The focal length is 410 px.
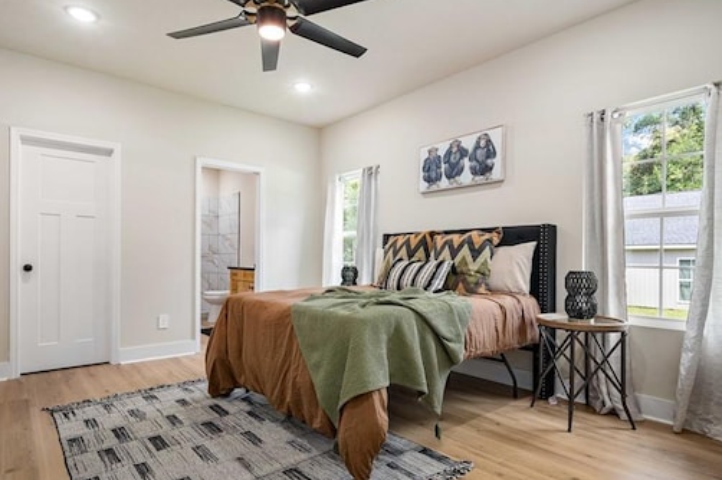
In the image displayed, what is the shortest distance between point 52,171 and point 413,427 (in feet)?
12.1

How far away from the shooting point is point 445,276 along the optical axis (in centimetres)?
324

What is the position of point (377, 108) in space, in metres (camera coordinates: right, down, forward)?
(0.17, -1.49, 4.76)

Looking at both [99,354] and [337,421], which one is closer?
[337,421]

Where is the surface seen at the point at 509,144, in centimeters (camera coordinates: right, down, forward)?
(122, -78, 353)

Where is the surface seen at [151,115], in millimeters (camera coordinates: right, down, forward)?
(-2115, -1250, 4062)

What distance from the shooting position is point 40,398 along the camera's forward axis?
109 inches

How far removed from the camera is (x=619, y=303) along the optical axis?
9.29 ft

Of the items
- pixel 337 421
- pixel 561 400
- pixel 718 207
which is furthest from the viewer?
pixel 561 400

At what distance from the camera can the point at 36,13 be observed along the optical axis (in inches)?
109

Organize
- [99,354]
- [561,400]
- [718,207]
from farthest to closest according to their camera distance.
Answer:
[99,354]
[561,400]
[718,207]

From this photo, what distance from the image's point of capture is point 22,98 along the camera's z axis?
3.33 m

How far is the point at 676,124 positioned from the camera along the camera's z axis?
9.18ft

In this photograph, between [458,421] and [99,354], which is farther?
[99,354]

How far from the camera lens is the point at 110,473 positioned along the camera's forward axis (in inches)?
71.3

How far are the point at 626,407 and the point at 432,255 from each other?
1682mm

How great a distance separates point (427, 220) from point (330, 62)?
5.61 ft

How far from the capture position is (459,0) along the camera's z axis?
2.80 m

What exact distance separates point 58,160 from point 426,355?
3.65 meters

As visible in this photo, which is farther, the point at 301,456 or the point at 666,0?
the point at 666,0

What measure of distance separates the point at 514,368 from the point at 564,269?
0.88m

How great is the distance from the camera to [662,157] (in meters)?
2.84

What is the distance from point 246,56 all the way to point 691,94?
3.15 m
